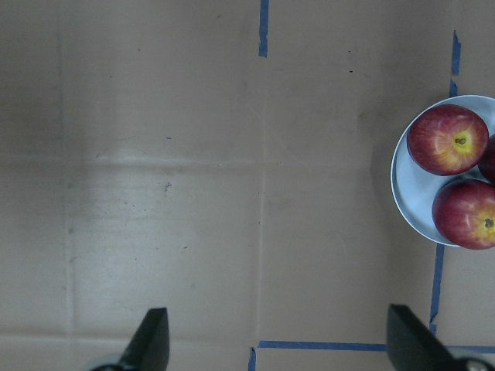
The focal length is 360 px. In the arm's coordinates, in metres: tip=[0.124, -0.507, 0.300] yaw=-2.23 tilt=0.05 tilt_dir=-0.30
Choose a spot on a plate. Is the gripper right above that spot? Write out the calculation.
Plate: at (414, 187)
Spot straight below the gripper: (263, 220)
Error right in the picture ≈ 0.189 m
Error up in the picture ≈ 0.040 m
Picture right, in the arm's axes = (cos(yaw), sin(yaw)) = (cos(-2.23), sin(-2.23)) = (-0.612, -0.790)
Picture up, in the arm's axes = (-sin(yaw), cos(yaw)) = (0.790, -0.612)
Move = error right * picture right + error up * picture up = 0.189 * (-0.612, -0.790) + 0.040 * (0.790, -0.612) = (-0.084, -0.174) m
Target = tip + move = (0.124, -0.507) + (-0.084, -0.174) = (0.040, -0.681) m
Length of the move = sqrt((-0.084)^2 + (-0.174)^2) = 0.193 m
Lined up (within 0.02 m)? 0.193 >= 0.02, so no
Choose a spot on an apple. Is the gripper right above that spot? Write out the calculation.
Apple: at (447, 138)
Spot straight below the gripper: (263, 220)
Error right in the picture ≈ 0.194 m
Error up in the picture ≈ 0.094 m
Picture right, in the arm's axes = (cos(yaw), sin(yaw)) = (cos(-2.23), sin(-2.23)) = (-0.612, -0.790)
Picture up, in the arm's axes = (-sin(yaw), cos(yaw)) = (0.790, -0.612)
Move = error right * picture right + error up * picture up = 0.194 * (-0.612, -0.790) + 0.094 * (0.790, -0.612) = (-0.044, -0.211) m
Target = tip + move = (0.124, -0.507) + (-0.044, -0.211) = (0.080, -0.718) m
Length of the move = sqrt((-0.044)^2 + (-0.211)^2) = 0.216 m
Lined up (within 0.02 m)? 0.216 >= 0.02, so no
